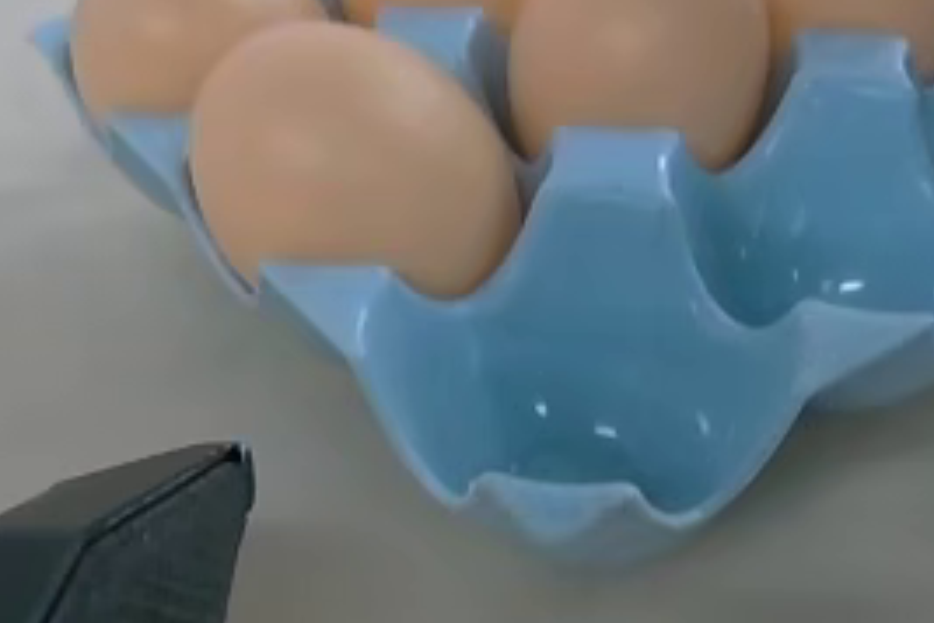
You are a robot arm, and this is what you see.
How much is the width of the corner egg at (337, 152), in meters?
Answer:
0.041 m
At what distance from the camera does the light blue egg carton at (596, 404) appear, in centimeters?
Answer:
17.7 cm
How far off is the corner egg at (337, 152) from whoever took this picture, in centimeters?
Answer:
17.0 cm
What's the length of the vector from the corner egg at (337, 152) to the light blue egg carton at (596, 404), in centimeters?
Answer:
4.5 cm
